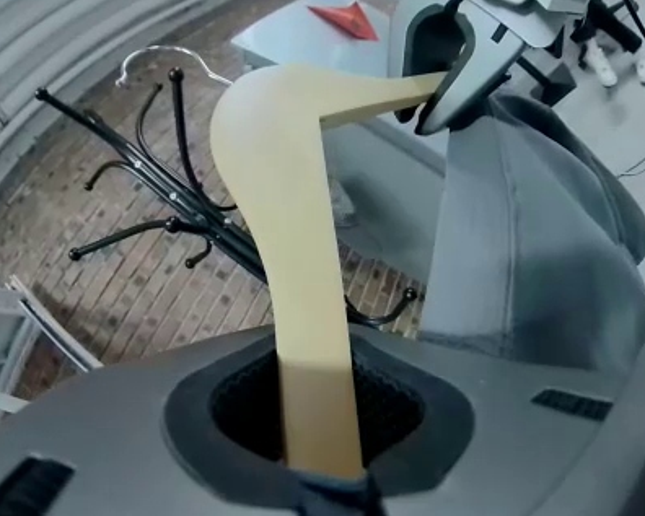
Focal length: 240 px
Prompt: Report the depth value at the surface at column 419, row 157. Report lengths in centimetres. Answer in JSON.
Response: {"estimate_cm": 42.0}

Prompt: Estimate the real-world distance between the surface at column 453, row 39 and the surface at column 223, row 332. Report lengths in centimetres. Answer in JSON.
Response: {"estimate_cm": 90.6}

Prompt: Please give distance of the surface at column 419, row 157 from the surface at column 171, row 244. Report lengths in centimetres. Answer in JSON.
Response: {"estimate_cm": 82.8}

Prompt: What depth would a depth sensor at the camera report for the surface at column 171, row 244 (centimetres)? Answer in JSON.
Response: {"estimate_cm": 79.4}

Prompt: Is the surface at column 453, row 39 or the surface at column 223, row 332 the nearer one? Answer in JSON.
Response: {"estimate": "surface at column 453, row 39"}

Prompt: What distance separates the surface at column 178, row 334 from the surface at column 196, row 300 (centimetres)? Answer in JSON.
Response: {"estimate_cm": 13.1}

Prompt: Give me the depth of the surface at column 390, row 290. Report lengths in centimetres. Answer in JSON.
Response: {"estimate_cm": 100.2}

Prompt: If I'm looking through this camera, how far away is the surface at column 178, row 334 (centimetres)? Answer in JSON.
Response: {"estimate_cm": 75.6}

